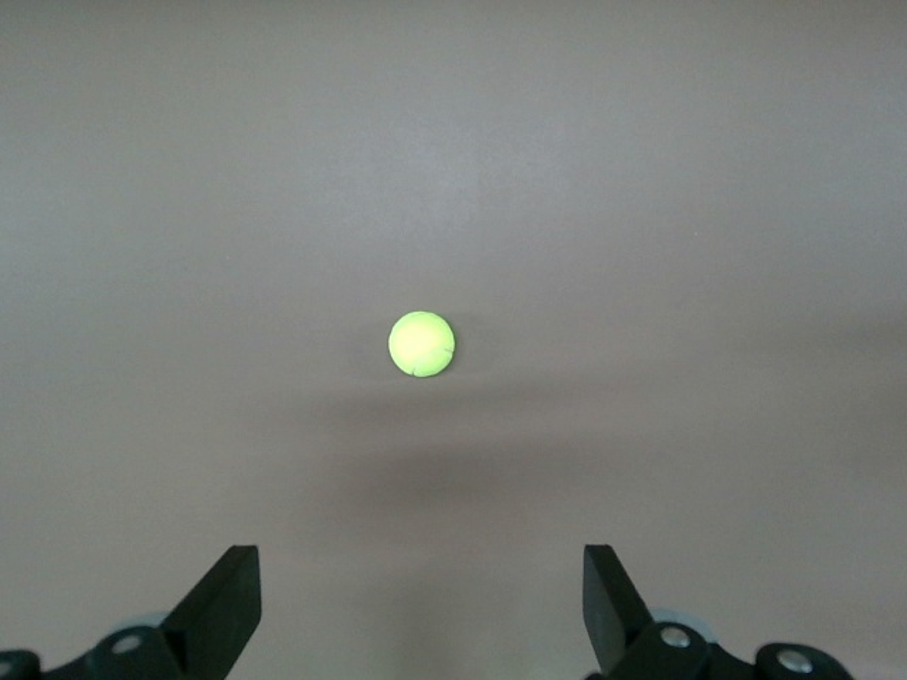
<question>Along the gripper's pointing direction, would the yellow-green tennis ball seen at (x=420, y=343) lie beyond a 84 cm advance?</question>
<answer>no</answer>
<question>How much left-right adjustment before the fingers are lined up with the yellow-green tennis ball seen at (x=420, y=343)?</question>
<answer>left by 27 mm</answer>
